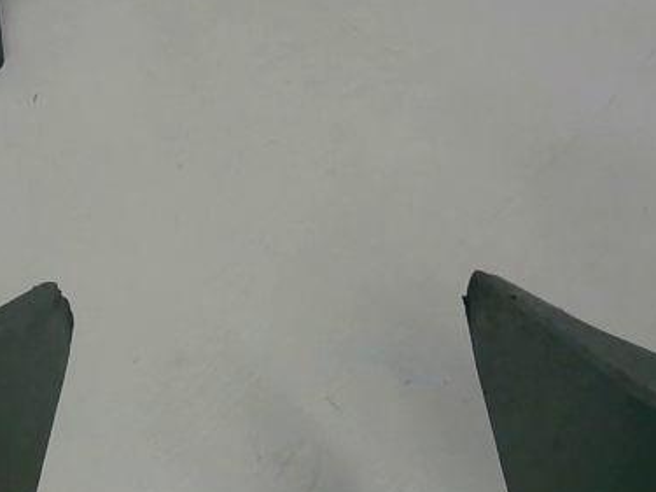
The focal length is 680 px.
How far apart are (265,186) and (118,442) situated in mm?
158

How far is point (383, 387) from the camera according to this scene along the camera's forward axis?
0.331m

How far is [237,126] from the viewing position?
412 millimetres

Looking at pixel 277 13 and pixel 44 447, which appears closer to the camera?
pixel 44 447

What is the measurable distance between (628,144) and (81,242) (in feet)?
1.011

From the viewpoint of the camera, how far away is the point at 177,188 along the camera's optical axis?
1.315ft

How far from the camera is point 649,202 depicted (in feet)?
1.138

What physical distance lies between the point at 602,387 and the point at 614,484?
12mm

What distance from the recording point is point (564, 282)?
337 mm

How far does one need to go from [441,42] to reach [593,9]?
8.8cm

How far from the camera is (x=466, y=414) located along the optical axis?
0.319 metres

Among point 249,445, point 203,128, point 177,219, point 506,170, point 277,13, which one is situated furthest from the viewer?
point 277,13

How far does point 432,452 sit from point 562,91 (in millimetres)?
207

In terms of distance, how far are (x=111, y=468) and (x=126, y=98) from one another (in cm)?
23.3

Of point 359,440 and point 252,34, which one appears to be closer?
point 359,440

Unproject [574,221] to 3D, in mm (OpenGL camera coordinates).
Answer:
(122, 13, -350)

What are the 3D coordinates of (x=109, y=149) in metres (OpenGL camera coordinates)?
(-0.139, 0.061, -0.423)

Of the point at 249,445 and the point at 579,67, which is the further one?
the point at 579,67

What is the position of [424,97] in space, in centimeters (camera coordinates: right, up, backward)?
(5.5, 8.6, -39.7)

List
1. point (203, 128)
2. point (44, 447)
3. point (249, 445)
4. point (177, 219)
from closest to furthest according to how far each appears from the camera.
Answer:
point (44, 447) → point (249, 445) → point (177, 219) → point (203, 128)

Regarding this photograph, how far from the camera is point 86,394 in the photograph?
0.355 meters

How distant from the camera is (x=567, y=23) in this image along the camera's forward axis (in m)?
0.401

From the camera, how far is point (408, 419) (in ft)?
1.059
